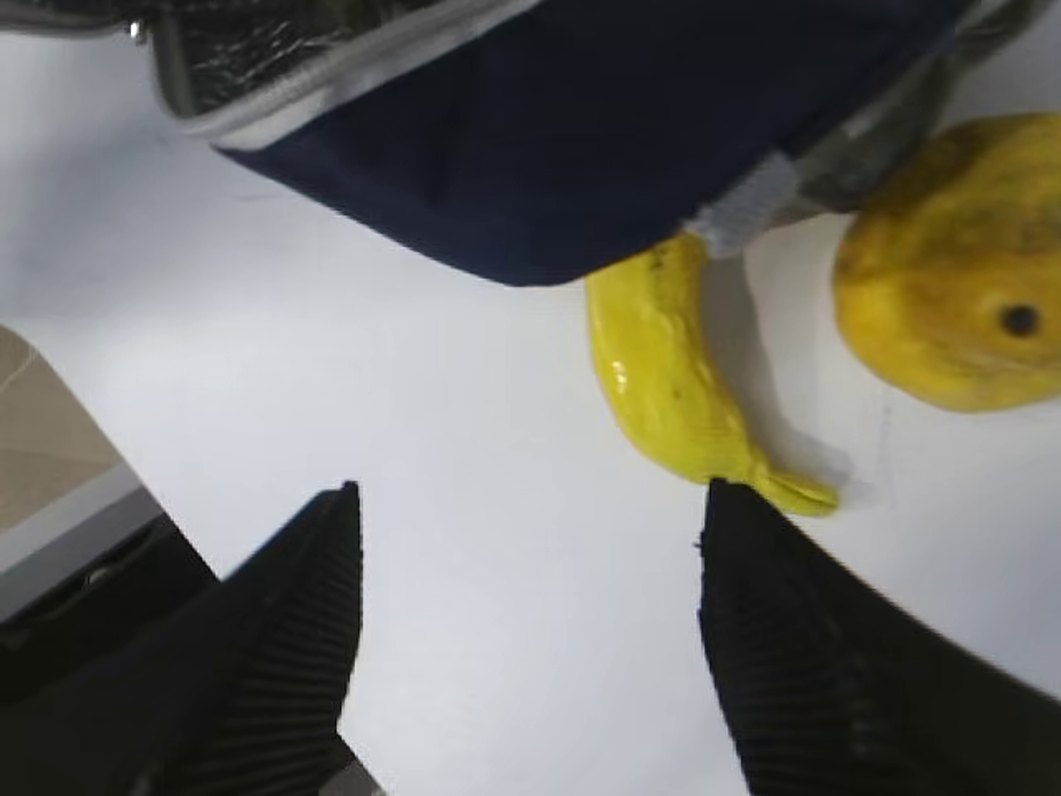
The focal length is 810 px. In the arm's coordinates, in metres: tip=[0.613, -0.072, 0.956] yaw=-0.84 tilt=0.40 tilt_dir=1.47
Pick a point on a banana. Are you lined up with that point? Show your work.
Banana: at (675, 410)
Spot straight below the gripper: (626, 406)
Gap right in the image ≈ 0.014 m
Gap up in the image ≈ -0.001 m
Image right, in the arm's axes = (cos(yaw), sin(yaw)) = (cos(-0.84), sin(-0.84)) = (0.667, -0.745)
Image up, in the arm's axes = (-sin(yaw), cos(yaw)) = (0.745, 0.667)
Move = gap right * image right + gap up * image up = 0.014 * (0.667, -0.745) + (-0.001) * (0.745, 0.667) = (0.009, -0.011) m
Target = tip + move = (0.613, -0.072) + (0.009, -0.011) = (0.622, -0.083) m
Distance to move = sqrt(0.009^2 + (-0.011)^2) = 0.014 m
Lined up (within 0.02 m)? 0.014 < 0.02, so yes
